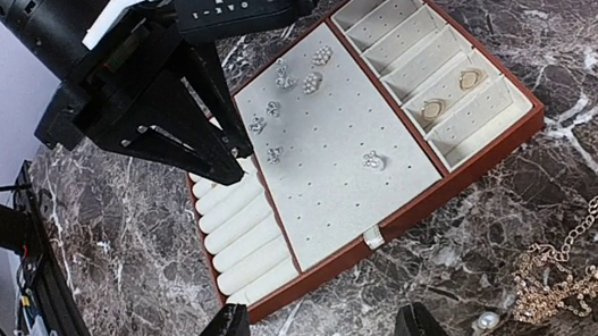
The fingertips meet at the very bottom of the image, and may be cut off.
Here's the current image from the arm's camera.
> Give the lateral move that would center the gripper on the loose pearl at [488, 320]. Measure in cm. Just the number. Count right as positive.
7.7
> If the gripper moves 5.5 centimeters in the direction it points, is it still short of the loose pearl at [488, 320], or not?
No.
